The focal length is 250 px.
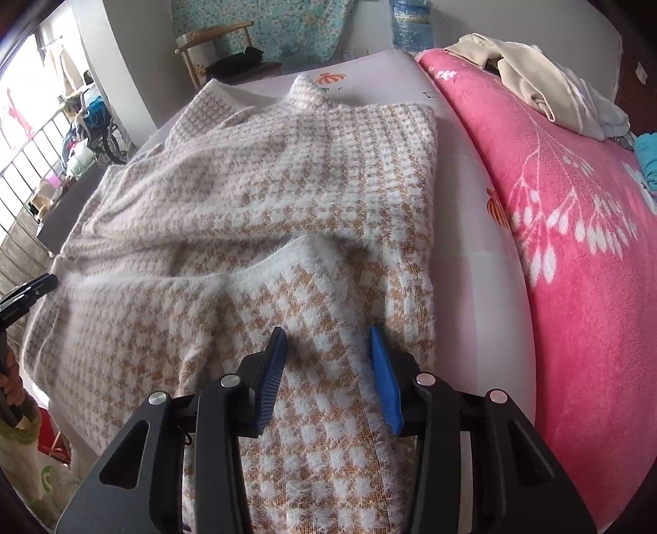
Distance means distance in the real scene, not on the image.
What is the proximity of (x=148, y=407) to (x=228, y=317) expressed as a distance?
7.8 cm

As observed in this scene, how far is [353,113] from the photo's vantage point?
0.211m

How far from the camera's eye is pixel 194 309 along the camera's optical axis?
13.0 centimetres

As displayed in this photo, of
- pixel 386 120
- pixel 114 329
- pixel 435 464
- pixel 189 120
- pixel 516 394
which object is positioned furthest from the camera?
pixel 189 120

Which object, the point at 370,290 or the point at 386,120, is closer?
the point at 370,290

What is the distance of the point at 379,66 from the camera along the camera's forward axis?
0.354m

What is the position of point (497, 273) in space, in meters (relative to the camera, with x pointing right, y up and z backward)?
(0.105, -0.001, -0.128)

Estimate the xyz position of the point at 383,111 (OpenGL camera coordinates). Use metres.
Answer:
(0.056, 0.155, -0.203)

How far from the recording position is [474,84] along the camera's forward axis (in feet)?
0.786

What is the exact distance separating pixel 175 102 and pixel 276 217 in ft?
5.855

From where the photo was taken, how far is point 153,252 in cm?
17.2

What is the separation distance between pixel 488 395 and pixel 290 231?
0.121 m

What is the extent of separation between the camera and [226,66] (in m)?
0.852

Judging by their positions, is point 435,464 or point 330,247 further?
point 330,247

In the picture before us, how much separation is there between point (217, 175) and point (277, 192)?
0.070 m

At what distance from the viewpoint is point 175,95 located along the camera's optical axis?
3.732ft

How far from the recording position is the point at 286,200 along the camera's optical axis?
15.6cm
